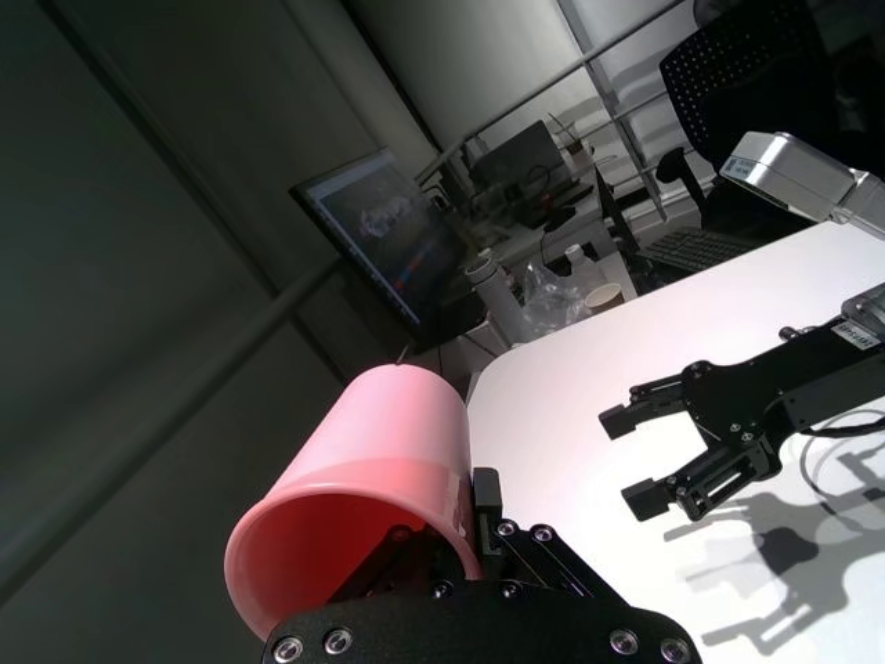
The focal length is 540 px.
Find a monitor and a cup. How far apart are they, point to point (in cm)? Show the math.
Monitor: pixel (367, 206), depth ≈ 121.2 cm
Cup: pixel (603, 298), depth ≈ 103.0 cm
Difference across the image ≈ 52.0 cm
Depth difference = 121.2 - 103.0 = 18.2 cm
Total distance = √(difference across the image² + depth difference²) = √(52.0² + 18.2²) = 55.1 cm
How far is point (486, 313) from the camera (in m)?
1.297
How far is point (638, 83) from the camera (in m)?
2.671
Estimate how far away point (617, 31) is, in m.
2.571
